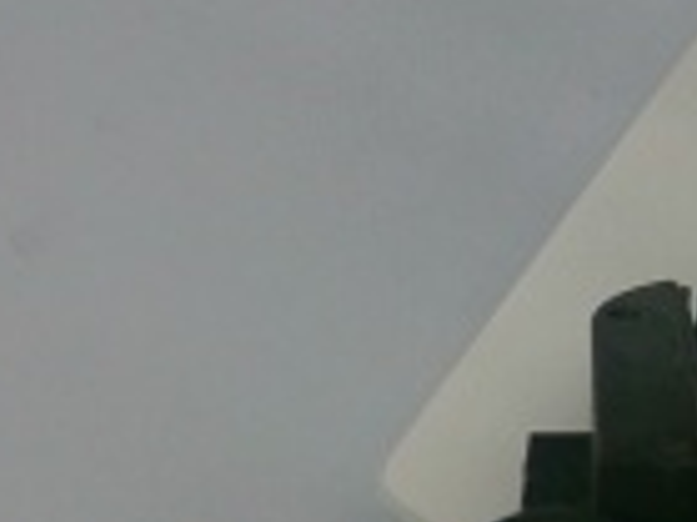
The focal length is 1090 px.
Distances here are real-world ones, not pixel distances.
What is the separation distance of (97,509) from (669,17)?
10.6cm

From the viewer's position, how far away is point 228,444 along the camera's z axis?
0.487ft

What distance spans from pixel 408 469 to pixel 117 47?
0.098 meters

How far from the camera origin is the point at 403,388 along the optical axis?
5.72 inches

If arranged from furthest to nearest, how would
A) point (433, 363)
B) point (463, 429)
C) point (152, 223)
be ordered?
point (152, 223) → point (433, 363) → point (463, 429)

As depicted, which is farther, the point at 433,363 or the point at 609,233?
the point at 433,363

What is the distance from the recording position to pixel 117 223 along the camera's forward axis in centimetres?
16.9

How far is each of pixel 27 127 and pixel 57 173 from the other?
0.034 feet

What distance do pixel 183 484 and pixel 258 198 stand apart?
0.042 meters

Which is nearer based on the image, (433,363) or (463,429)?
(463,429)

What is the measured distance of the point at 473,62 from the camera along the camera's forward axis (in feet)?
0.545

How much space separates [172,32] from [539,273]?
0.285 feet

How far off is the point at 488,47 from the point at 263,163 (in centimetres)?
3.8

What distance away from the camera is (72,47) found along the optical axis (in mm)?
187

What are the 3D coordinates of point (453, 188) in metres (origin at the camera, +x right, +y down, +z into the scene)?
(0.015, -0.010, 0.157)

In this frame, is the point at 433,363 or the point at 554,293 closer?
the point at 554,293

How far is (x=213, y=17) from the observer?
18.2cm

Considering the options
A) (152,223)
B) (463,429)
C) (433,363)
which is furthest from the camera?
(152,223)

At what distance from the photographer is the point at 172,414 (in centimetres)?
15.3

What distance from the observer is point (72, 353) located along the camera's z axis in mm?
161

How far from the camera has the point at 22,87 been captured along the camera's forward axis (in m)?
0.185

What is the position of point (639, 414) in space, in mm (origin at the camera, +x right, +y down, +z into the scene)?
(21, 11, 77)

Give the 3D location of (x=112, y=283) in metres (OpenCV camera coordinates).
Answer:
(-0.032, 0.003, 0.165)
